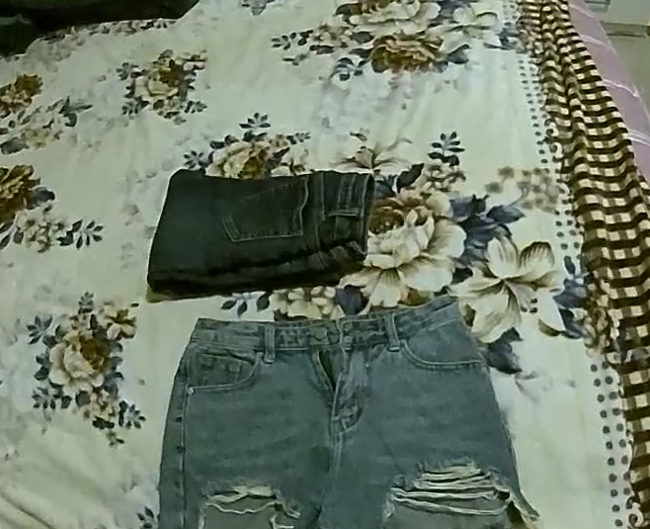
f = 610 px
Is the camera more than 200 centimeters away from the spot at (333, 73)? No.
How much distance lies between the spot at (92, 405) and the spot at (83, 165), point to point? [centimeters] That's roughly 48.7 centimeters.
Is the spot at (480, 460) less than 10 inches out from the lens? No.
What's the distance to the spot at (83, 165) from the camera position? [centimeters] It's 107.7 centimeters away.
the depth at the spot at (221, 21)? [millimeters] It's about 1279 millimeters away.
